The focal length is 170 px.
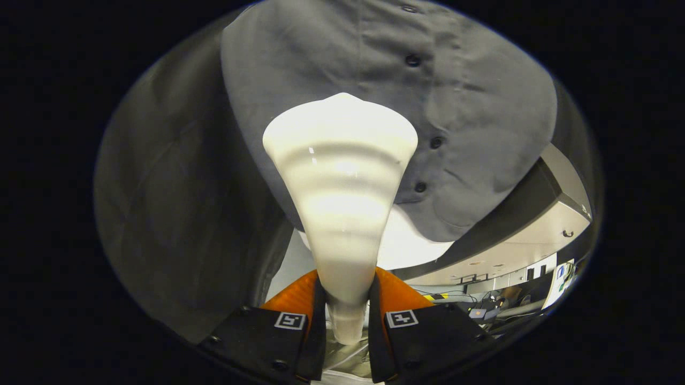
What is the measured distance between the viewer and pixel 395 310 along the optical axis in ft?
0.245

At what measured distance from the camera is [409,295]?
0.090 m

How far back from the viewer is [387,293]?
0.315ft

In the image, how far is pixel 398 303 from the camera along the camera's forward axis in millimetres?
82

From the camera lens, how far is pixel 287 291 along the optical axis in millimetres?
98

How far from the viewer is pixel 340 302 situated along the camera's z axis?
0.104 metres

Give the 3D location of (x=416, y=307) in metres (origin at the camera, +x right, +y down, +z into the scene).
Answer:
(0.041, 0.077, 0.075)

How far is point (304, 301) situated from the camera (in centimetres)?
8.8

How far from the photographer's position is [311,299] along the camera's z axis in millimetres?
92

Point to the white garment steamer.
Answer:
[343, 182]

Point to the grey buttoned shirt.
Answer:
[470,102]
